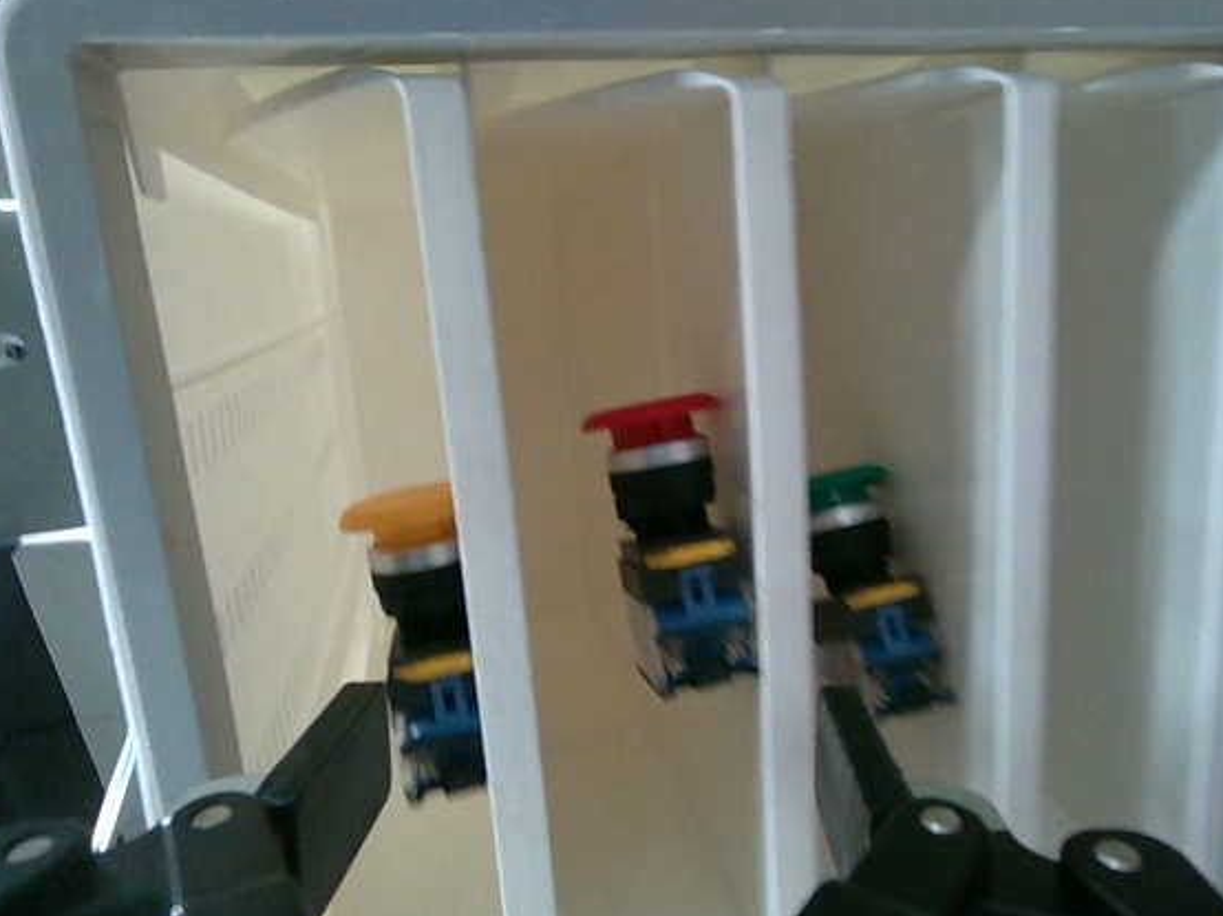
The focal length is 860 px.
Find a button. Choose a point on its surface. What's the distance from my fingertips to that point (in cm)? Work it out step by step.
Where the fingertips would meet: pixel (600, 743), depth ≈ 16.4 cm
Button: pixel (407, 524), depth ≈ 22.3 cm
Forward = object depth − fingertip depth = 22.3 − 16.4 = 5.9 cm
Right of the fingertips ≈ -5.4 cm
Down from the fingertips ≈ -3.5 cm
Distance = √(forward² + right² + down²) = √(5.9² + (-5.4)² + (-3.5)²) = 8.7 cm
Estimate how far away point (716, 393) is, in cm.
22.2
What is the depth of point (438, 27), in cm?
15.3
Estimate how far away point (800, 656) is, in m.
0.20
